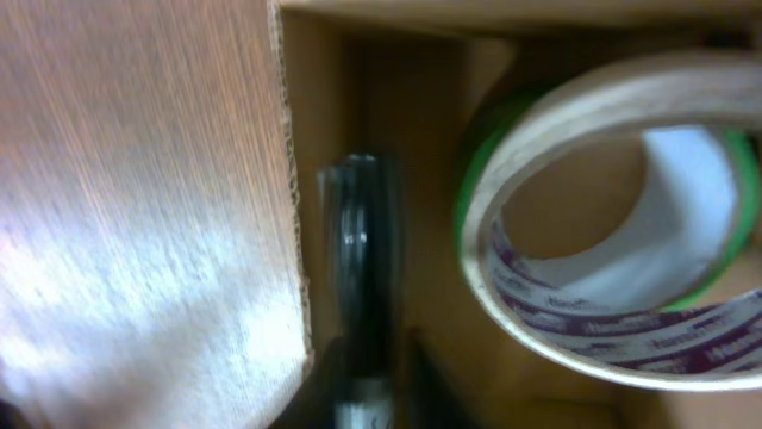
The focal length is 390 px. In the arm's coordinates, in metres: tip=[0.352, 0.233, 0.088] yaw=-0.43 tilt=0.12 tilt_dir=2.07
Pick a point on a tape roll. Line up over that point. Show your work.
Tape roll: at (675, 349)
Going straight down, the gripper lands at: (397, 215)
Gap right in the image ≈ 0.083 m
Gap up in the image ≈ -0.007 m
Image right, in the arm's axes = (cos(yaw), sin(yaw)) = (cos(-0.43), sin(-0.43)) = (0.909, -0.417)
Image up, in the arm's axes = (-sin(yaw), cos(yaw)) = (0.417, 0.909)
Move = gap right × image right + gap up × image up = 0.083 × (0.909, -0.417) + (-0.007) × (0.417, 0.909) = (0.073, -0.041) m
Goal = tip + move = (0.352, 0.233) + (0.073, -0.041) = (0.425, 0.192) m
Distance to move = √(0.073² + (-0.041)²) = 0.084 m
Already lined up (within 0.02 m)? 0.084 ≥ 0.02, so no
